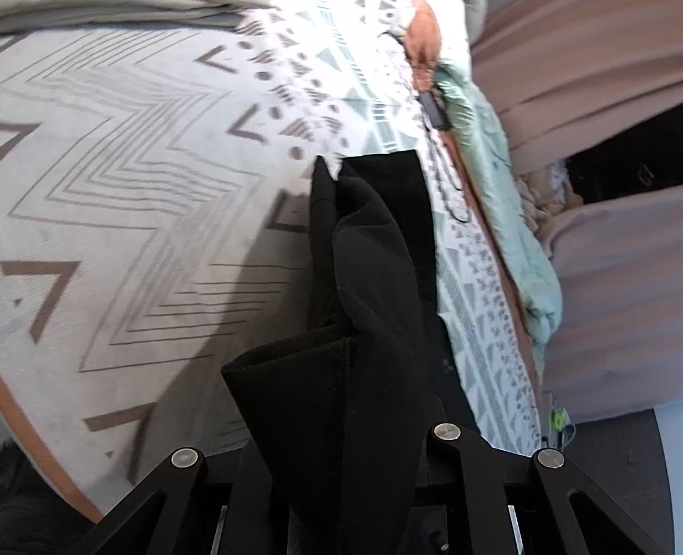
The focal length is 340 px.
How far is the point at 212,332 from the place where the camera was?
20.3cm

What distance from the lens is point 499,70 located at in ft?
4.141

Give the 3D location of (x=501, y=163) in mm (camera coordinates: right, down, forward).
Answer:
(671, -484, 1282)

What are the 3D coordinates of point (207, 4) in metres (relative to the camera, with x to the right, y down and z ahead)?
(-0.123, -0.238, 0.212)

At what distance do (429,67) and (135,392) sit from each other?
3.264 feet

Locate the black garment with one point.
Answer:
(362, 335)

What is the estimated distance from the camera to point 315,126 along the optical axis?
35.1 cm

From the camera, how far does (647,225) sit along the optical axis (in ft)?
3.665

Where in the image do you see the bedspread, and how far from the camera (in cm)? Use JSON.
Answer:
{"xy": [113, 168], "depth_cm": 16.6}

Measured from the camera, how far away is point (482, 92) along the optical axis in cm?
132.8

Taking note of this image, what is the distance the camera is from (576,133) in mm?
1106

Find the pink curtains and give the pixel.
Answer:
(640, 112)

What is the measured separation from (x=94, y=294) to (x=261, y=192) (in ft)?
0.515

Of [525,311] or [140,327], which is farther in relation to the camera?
[525,311]

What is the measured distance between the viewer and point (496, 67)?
126.7cm

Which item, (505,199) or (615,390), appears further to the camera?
(615,390)

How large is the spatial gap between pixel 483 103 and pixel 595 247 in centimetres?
88.4

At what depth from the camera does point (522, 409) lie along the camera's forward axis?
822 mm

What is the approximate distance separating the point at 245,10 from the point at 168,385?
349 mm
